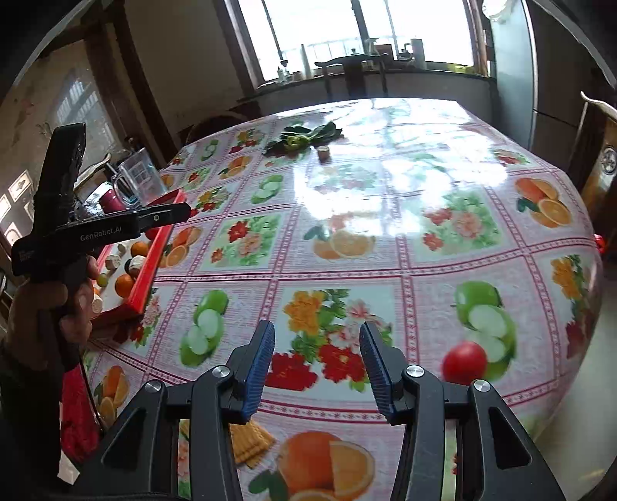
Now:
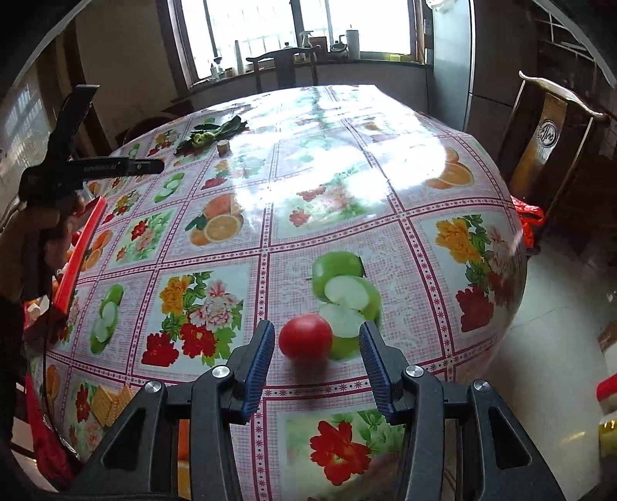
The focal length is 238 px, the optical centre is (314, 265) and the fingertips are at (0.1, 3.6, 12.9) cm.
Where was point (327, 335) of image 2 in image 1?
[483, 361]
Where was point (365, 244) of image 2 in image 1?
[499, 276]
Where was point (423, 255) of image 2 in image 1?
[545, 290]
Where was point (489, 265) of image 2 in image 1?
[584, 301]
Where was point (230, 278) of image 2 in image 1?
[372, 299]
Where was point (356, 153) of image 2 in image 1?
[471, 179]
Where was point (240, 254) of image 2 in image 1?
[379, 273]
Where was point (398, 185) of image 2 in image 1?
[517, 219]
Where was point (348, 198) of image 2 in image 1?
[476, 227]
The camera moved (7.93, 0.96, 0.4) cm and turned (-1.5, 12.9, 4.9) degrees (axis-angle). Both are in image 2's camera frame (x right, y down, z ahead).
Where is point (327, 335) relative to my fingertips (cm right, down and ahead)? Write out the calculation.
Same point in image 1: (483, 361)
Lens distortion: too large to triangulate
Depth ≈ 13.6 cm
Right of the camera = (x - centre x) · depth / focal length = (327 - 314) · 13.6 / 238 = 0.7 cm
Down from the camera = (y - centre y) · depth / focal length = (335 - 265) · 13.6 / 238 = 4.0 cm
Offset = (right, down, depth) - fingertips = (0.7, 4.0, 13.6) - (0.1, 3.6, 12.9) = (0.6, 0.4, 0.7) cm
Between the fingers? maybe
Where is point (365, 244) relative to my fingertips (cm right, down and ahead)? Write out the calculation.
Same point in image 1: (499, 276)
Lens distortion: too large to triangulate
Depth ≈ 18.7 cm
Right of the camera = (x - centre x) · depth / focal length = (365 - 314) · 18.7 / 238 = 4.0 cm
Down from the camera = (y - centre y) · depth / focal length = (244 - 265) · 18.7 / 238 = -1.6 cm
Offset = (right, down, depth) - fingertips = (4.0, -1.6, 18.7) - (0.1, 3.6, 12.9) = (3.9, -5.2, 5.8) cm
Between the fingers? no
